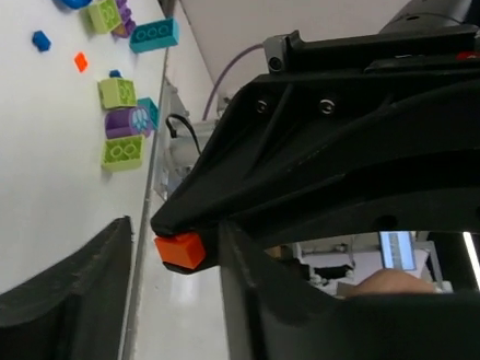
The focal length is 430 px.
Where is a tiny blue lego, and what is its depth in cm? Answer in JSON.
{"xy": [155, 36], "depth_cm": 56.4}
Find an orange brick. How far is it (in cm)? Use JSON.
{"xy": [184, 251], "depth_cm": 14.7}
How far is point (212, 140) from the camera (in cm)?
17.4
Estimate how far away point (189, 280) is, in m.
0.67
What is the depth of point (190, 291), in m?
0.67
